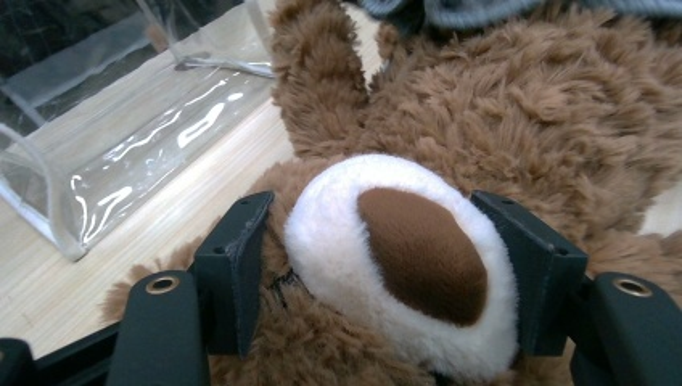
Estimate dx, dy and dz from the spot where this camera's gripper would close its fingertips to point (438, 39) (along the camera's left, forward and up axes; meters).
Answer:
(-0.031, 0.031, 0.072)

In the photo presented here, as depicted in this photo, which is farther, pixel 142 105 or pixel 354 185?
pixel 142 105

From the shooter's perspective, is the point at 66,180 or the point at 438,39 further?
the point at 66,180

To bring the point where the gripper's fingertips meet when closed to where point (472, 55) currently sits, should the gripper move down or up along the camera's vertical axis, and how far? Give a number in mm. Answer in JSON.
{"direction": "up", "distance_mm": 61}

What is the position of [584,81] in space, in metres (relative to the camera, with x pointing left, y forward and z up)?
(-0.082, 0.116, 0.038)

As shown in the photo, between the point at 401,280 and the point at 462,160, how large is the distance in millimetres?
57

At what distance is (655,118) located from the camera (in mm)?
114

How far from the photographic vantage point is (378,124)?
14.3 centimetres

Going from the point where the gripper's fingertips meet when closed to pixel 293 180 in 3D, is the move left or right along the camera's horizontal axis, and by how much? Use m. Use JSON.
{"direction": "left", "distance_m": 0.025}

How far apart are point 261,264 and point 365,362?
3.4 centimetres

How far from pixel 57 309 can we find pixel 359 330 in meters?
0.24

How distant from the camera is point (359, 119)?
15.8 cm

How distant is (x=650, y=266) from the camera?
0.10 m

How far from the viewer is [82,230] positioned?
269 millimetres

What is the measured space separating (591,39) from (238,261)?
13.7 cm

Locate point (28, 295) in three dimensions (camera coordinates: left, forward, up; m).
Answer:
(0.214, 0.237, -0.070)

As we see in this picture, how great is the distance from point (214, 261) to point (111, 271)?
21.6 cm

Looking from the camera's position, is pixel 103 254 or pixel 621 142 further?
pixel 103 254

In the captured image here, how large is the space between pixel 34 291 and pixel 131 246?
0.223 feet

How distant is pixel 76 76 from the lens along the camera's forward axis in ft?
5.00

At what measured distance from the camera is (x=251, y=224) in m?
0.08

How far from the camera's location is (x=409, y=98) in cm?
13.8

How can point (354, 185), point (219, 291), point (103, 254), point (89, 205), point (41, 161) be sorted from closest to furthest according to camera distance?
1. point (219, 291)
2. point (354, 185)
3. point (103, 254)
4. point (89, 205)
5. point (41, 161)

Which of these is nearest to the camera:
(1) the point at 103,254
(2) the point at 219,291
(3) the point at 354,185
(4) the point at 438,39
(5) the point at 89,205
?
(2) the point at 219,291

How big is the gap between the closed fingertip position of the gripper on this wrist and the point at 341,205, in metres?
0.03

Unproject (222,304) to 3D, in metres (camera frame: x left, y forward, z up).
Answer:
(0.024, 0.069, -0.022)

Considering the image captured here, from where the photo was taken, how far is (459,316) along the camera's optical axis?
0.08m
